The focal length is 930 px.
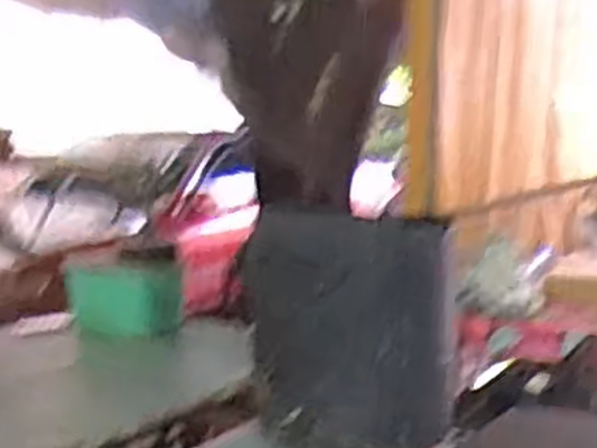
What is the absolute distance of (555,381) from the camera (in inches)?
77.66

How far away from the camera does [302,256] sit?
1367mm

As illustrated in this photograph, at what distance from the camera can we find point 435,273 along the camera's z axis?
1351mm

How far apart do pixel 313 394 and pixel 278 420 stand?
7.3 centimetres

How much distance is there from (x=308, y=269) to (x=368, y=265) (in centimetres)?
9.7

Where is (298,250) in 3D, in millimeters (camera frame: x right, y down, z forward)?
(1, 40, 1370)

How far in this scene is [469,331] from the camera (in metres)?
2.572

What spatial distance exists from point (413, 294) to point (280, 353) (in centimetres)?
22.3

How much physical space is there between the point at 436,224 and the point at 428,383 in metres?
0.235

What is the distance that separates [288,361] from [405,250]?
0.246 metres

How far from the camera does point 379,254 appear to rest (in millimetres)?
1306

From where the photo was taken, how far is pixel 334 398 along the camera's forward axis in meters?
1.349

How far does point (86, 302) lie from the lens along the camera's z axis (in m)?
2.909

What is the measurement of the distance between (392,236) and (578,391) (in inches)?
34.10

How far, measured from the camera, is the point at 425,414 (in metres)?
1.353

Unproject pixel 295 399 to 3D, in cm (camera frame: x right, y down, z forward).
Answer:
(-0.4, 26.1, 137.0)

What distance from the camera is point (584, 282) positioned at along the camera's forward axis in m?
2.757

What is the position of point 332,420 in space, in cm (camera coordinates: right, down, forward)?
(5.0, 28.8, 134.8)
